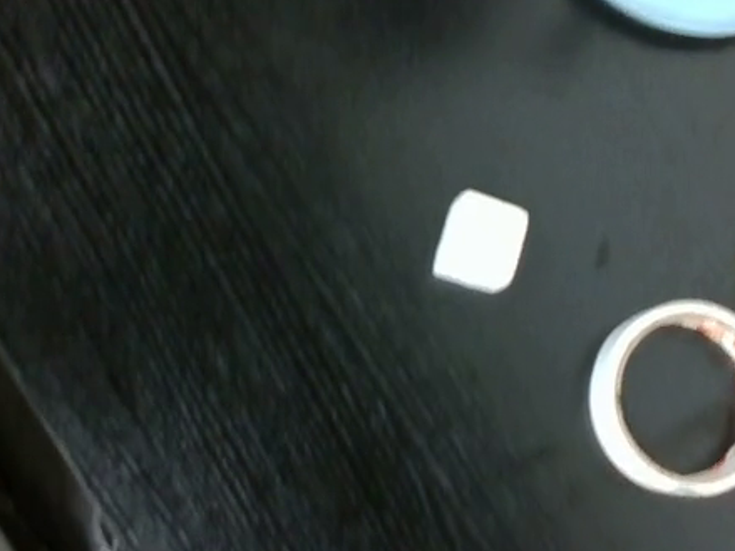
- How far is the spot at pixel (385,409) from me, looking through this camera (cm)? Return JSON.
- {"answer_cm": 48.4}
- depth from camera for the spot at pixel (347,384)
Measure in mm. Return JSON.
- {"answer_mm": 483}
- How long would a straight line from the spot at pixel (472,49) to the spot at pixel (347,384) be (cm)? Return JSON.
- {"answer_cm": 18.4}
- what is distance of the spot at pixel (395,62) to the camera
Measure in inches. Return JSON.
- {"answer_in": 20.2}
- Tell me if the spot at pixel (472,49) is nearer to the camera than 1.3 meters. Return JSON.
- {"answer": true}
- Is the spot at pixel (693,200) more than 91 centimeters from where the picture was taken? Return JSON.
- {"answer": false}
